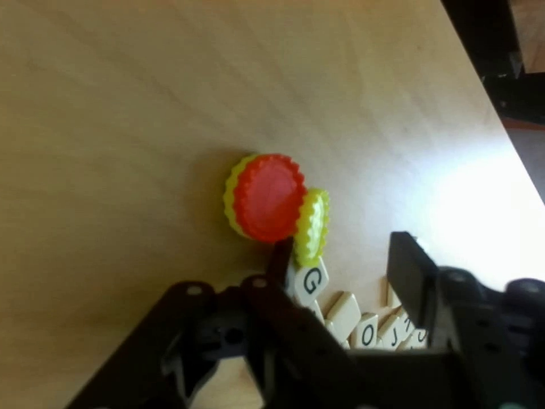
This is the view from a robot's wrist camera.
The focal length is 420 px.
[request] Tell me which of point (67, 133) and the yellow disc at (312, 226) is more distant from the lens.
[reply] The yellow disc at (312, 226)
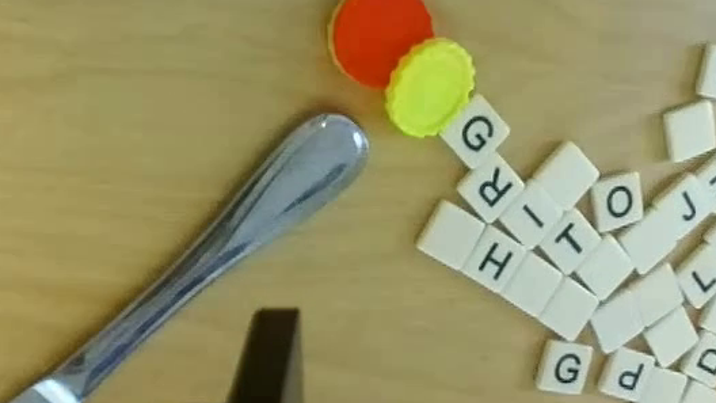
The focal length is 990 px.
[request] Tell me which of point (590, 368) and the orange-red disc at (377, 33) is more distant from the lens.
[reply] Point (590, 368)
